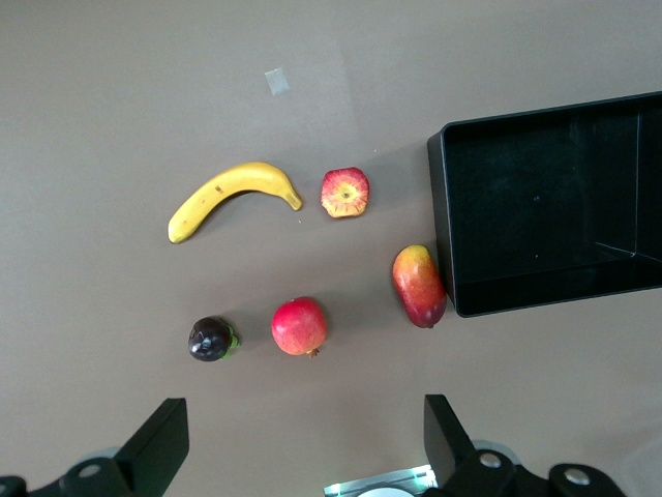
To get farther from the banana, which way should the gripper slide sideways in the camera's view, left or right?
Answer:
Right.
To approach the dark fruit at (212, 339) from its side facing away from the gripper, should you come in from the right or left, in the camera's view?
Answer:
Left.
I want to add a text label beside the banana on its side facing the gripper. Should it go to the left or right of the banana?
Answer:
Right.
